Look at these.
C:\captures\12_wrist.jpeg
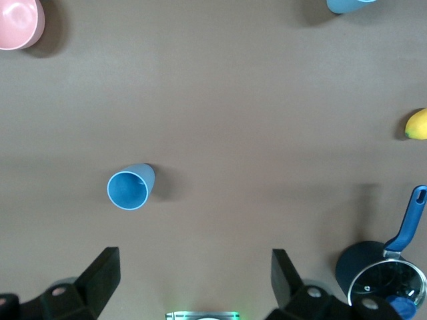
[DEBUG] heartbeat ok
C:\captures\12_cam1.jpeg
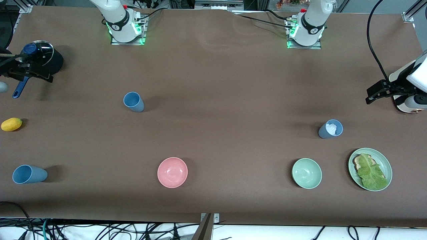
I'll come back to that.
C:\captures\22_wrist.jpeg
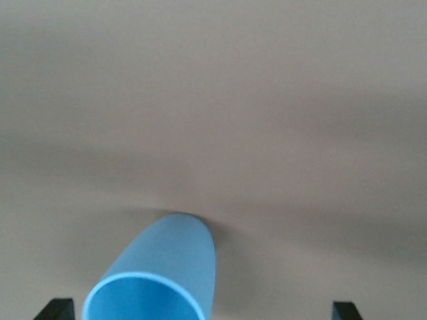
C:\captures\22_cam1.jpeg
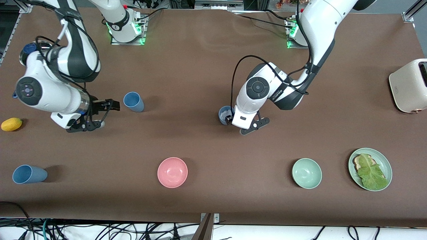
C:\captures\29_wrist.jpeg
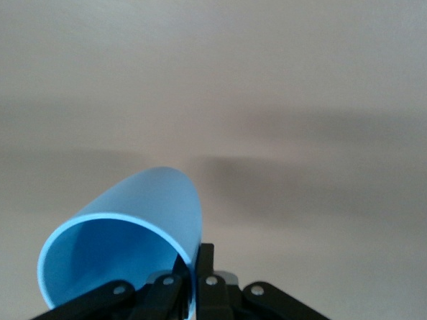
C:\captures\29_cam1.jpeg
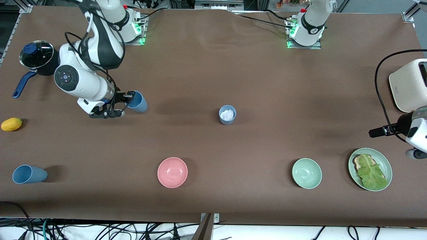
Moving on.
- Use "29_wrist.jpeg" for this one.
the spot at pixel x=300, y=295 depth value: 14.8 inches.
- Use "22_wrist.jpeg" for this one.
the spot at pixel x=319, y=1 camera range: 11.3 inches.
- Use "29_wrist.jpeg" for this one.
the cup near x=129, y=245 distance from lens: 7.6 inches.
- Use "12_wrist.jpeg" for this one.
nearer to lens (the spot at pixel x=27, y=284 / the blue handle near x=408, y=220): The blue handle near x=408, y=220.
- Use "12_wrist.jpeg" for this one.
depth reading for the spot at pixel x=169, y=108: 21.7 inches.
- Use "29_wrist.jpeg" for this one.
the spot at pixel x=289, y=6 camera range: 10.2 inches.
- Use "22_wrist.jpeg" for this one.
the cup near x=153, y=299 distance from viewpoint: 13.1 inches.
